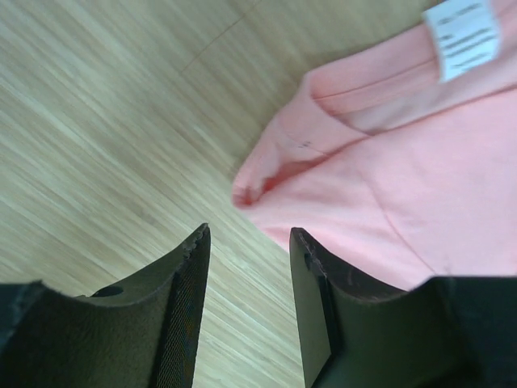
Q1. is the pink cloth located at (x=388, y=161) on the gripper's right side
A1. yes

Q2. What is the projected distance from the fingertips to the small white tag located at (x=464, y=26) along the approach direction?
A2. The small white tag located at (x=464, y=26) is 2.7 in ahead.

Q3. How far forward is the pink cloth located at (x=388, y=161), measured from the fingertips along where the gripper points?
A3. About 1.9 in.

Q4. Does aligning the hand with the small white tag located at (x=464, y=26) involve moving right?
A4. yes

